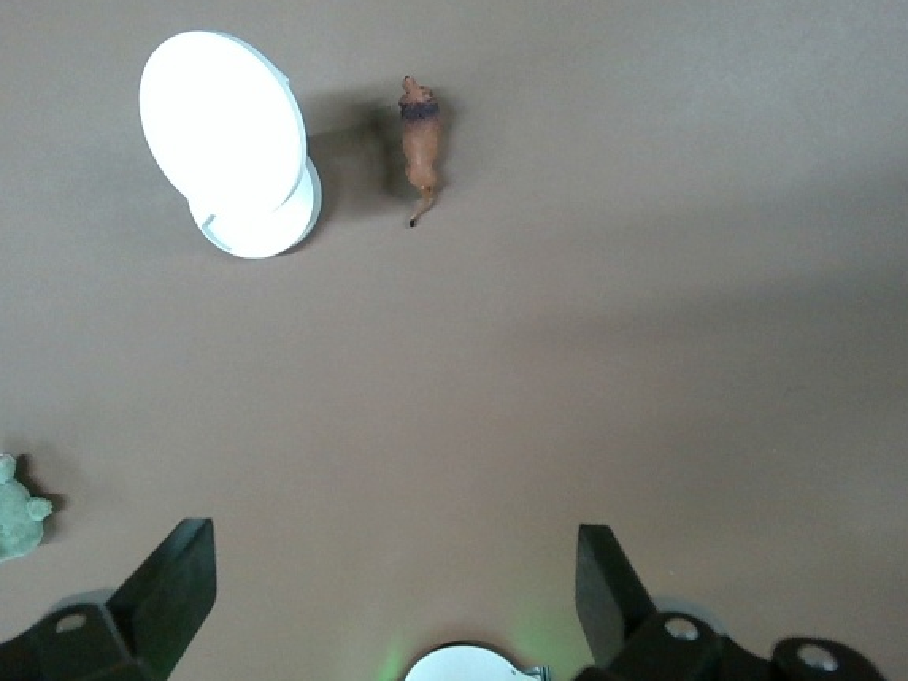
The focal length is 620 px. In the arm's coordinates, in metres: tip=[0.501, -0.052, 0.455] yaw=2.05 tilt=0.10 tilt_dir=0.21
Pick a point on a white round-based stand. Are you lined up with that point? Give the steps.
White round-based stand: at (219, 111)
Going straight down, the gripper lands at: (437, 306)
Error right in the picture ~ -0.126 m
Error up in the picture ~ 0.155 m
Picture right, in the arm's axes = (cos(yaw), sin(yaw)) = (cos(2.05), sin(2.05)) = (-0.461, 0.887)
Picture up, in the arm's axes = (-sin(yaw), cos(yaw)) = (-0.887, -0.461)
Move = error right * picture right + error up * picture up = -0.126 * (-0.461, 0.887) + 0.155 * (-0.887, -0.461) = (-0.079, -0.183) m
Target = tip + move = (0.501, -0.052) + (-0.079, -0.183) = (0.422, -0.235) m
Length of the move = sqrt((-0.079)**2 + (-0.183)**2) = 0.199 m
Lined up (within 0.02 m)? 0.199 >= 0.02, so no
